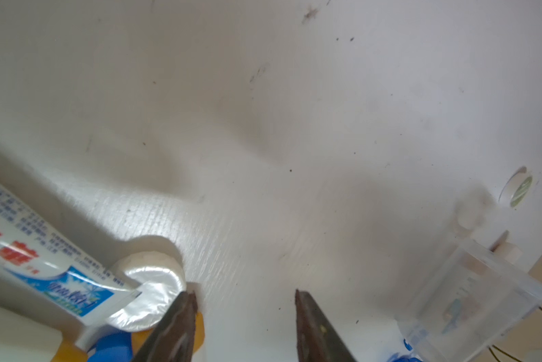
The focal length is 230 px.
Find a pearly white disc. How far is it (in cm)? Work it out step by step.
Pixel: (149, 288)
Edges: (143, 330), (153, 251)
Size in pixels = √((153 − 143)² + (330 − 251)²) = 80 px
Real size ≈ 4.8 cm
Depth = focal length × real size / size in pixels = 230 × 4.8 / 80 = 13.8 cm
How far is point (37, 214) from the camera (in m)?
0.100
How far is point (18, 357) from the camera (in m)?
0.100
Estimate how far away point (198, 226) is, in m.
0.135
